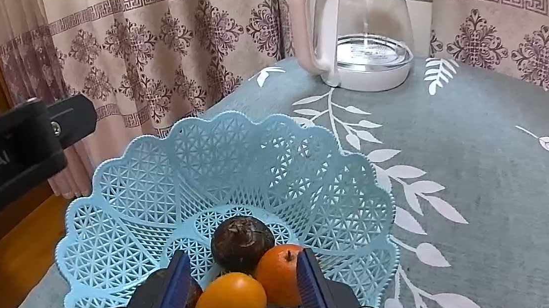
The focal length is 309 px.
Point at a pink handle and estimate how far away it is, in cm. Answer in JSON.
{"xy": [301, 20], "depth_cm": 32.6}
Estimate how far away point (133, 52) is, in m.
0.725
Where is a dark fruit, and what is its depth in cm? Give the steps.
Pixel: (241, 244)
Edge pixels: (221, 268), (259, 219)
Size in pixels = sqrt((259 - 221)^2 + (268 - 219)^2) = 62 px
Real size: about 4.2 cm
Depth = focal length * real size / size in pixels = 309 * 4.2 / 62 = 20.9 cm
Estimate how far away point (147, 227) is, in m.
0.235
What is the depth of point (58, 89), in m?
1.155
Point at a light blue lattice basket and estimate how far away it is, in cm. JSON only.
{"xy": [127, 229], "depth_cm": 22.3}
